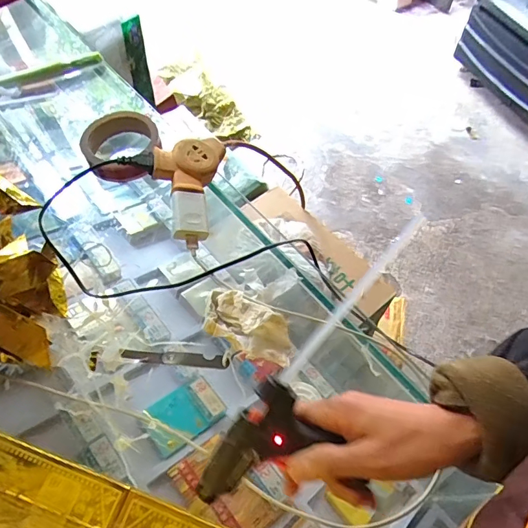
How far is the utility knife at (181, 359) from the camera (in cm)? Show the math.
Edge pixels: (120, 354), (230, 362)
True size across the line of sight ≈ 11.4 cm
Apparent size = √((230 − 120)² + (362 − 354)²) = 110 px
Focal length ≈ 430 px
Distance = focal length × true size ÷ apparent size = 430 × 11.4 ÷ 110 = 44.6 cm
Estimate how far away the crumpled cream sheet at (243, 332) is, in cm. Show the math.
Edge pixels: (206, 307), (293, 351)
True size across the line of sight ≈ 10.1 cm
Apparent size = √((293 − 206)² + (351 − 307)²) = 97 px
Distance = focal length × true size ÷ apparent size = 430 × 10.1 ÷ 97 = 44.8 cm
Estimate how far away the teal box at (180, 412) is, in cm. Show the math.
Edge pixels: (149, 437), (216, 393)
True size across the line of sight ≈ 10.4 cm
Apparent size = √((216 − 149)² + (437 − 393)²) = 80 px
Distance = focal length × true size ÷ apparent size = 430 × 10.4 ÷ 80 = 55.9 cm
